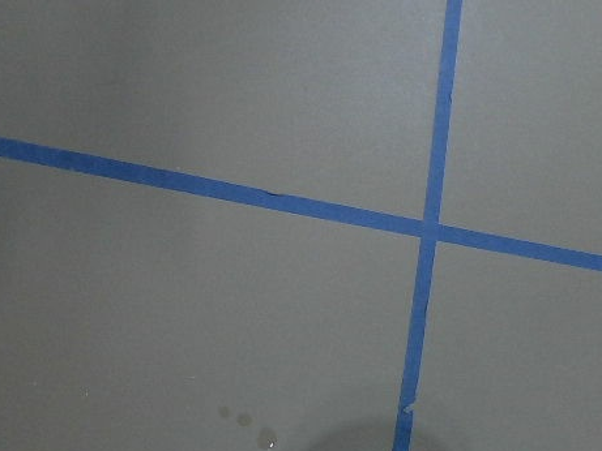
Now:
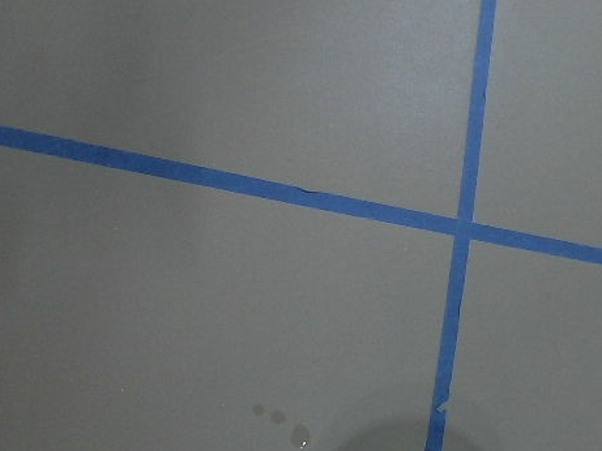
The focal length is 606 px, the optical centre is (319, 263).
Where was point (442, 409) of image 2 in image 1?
[409, 410]
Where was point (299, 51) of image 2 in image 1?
[265, 54]
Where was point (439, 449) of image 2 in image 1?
[406, 449]
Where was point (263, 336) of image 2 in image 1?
[228, 339]
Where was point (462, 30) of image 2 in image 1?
[428, 33]
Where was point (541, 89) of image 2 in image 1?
[507, 91]
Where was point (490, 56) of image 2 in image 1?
[456, 59]
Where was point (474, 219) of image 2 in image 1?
[440, 221]
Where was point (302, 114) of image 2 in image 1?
[267, 116]
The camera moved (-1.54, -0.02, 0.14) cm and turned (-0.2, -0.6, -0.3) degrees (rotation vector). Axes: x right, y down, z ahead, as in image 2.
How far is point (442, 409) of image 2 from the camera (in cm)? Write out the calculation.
Same point in image 1: (409, 410)
Lens distortion: small
Corrected for the turn = (409, 410) rotated by (0.2, 0.6, 0.3) degrees = (415, 408)
Disparity in x = 415 - 442 = -27 px
Pixels from centre = 415 - 319 = 96 px
Depth = (focal length * move right - pixels from centre * move ahead) / disparity = (606 * (-1.54) - 96 * 0.14) / (-27) = (-933.24 - 13.44) / (-27) = -946.68 / (-27) = 35.1 cm
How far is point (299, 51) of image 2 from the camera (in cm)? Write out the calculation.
Same point in image 1: (265, 54)
Lens distortion: small
Corrected for the turn = (265, 54) rotated by (0.2, 0.6, 0.3) degrees = (272, 52)
Disparity in x = 272 - 299 = -27 px
Pixels from centre = 272 - 319 = -47 px
Depth = (focal length * move right - pixels from centre * move ahead) / disparity = (606 * (-1.54) - (-47) * 0.14) / (-27) = (-933.24 - (-6.58)) / (-27) = -926.66 / (-27) = 34.3 cm
